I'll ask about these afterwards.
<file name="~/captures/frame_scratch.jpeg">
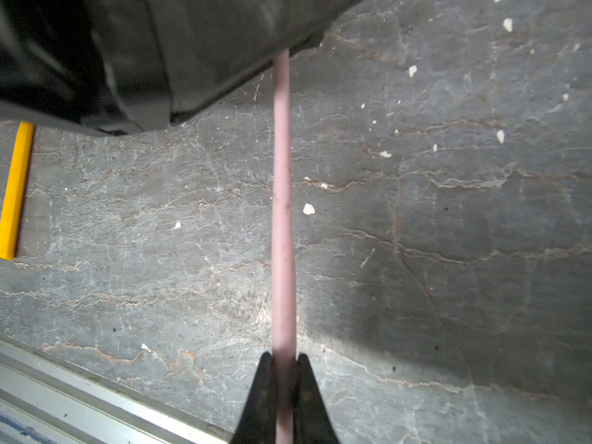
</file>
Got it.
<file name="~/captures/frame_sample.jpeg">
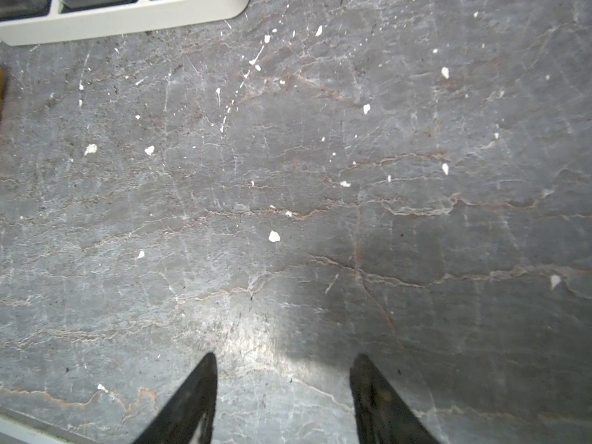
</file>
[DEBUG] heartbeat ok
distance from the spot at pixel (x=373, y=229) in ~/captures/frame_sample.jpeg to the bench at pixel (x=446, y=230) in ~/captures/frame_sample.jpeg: 4 centimetres
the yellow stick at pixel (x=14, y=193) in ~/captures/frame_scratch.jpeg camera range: 21 centimetres
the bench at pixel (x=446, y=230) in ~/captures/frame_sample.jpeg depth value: 15 centimetres
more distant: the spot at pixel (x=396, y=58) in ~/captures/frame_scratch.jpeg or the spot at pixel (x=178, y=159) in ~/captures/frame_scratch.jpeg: The spot at pixel (x=178, y=159) in ~/captures/frame_scratch.jpeg
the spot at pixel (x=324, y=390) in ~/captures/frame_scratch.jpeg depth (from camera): 16 centimetres
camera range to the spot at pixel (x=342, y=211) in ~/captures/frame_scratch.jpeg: 16 centimetres
